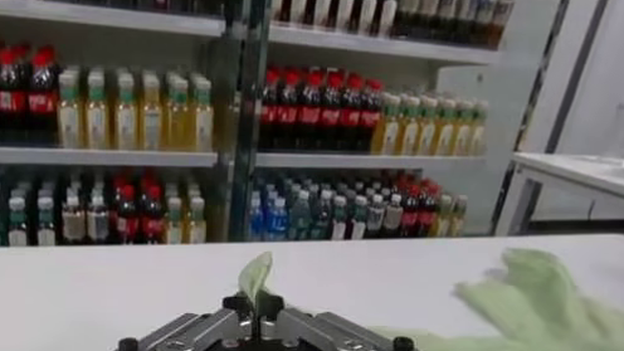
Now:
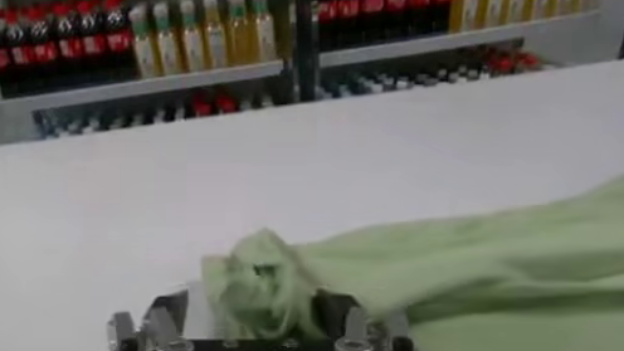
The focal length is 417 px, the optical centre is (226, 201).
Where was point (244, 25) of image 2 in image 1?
[183, 112]
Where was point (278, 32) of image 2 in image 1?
[217, 124]
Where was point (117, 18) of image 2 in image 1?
[44, 77]
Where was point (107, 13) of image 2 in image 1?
[33, 70]
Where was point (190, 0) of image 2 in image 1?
[130, 76]
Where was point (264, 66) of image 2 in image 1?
[198, 155]
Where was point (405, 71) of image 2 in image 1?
[328, 177]
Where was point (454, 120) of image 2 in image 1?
[436, 295]
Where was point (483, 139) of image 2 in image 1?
[477, 331]
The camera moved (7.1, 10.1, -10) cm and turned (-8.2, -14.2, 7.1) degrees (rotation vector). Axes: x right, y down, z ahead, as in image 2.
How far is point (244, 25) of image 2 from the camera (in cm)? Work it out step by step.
Same point in image 1: (183, 112)
Lens distortion: small
Without the rotation = (183, 112) rotated by (8.2, 14.2, -7.1) degrees = (272, 47)
Parallax in x = 272 - 244 = 28 px
Pixels from centre = 272 - 226 = 46 px
Depth = (focal length * move right - pixels from centre * move ahead) / parallax = (417 * 7.1 - 46 * (-10)) / 28 = (2960.7 - (-460)) / 28 = 3420.7 / 28 = 122.2 cm
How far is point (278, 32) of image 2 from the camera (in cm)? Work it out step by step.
Same point in image 1: (217, 124)
Lens distortion: small
Without the rotation = (217, 124) rotated by (8.2, 14.2, -7.1) degrees = (309, 53)
Parallax in x = 309 - 278 = 31 px
Pixels from centre = 309 - 226 = 83 px
Depth = (focal length * move right - pixels from centre * move ahead) / parallax = (417 * 7.1 - 83 * (-10)) / 31 = (2960.7 - (-830)) / 31 = 3790.7 / 31 = 122.3 cm
